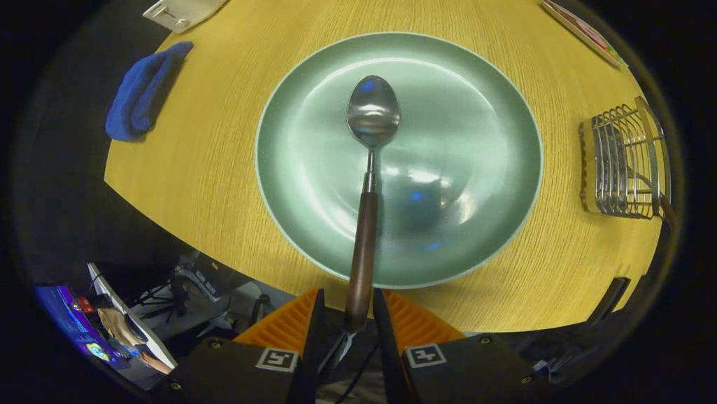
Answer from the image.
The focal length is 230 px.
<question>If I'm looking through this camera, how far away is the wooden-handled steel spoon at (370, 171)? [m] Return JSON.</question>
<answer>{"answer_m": 0.159}</answer>
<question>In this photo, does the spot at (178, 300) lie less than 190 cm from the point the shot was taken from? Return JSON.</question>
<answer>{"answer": true}</answer>
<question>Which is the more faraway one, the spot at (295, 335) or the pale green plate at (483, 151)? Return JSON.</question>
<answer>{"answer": "pale green plate at (483, 151)"}</answer>
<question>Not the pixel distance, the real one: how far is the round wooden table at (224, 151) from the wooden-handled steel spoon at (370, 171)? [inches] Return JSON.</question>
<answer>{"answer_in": 6.0}</answer>
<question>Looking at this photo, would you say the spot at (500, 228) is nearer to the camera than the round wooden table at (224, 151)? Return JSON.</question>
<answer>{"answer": true}</answer>
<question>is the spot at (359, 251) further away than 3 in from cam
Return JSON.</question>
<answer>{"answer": true}</answer>
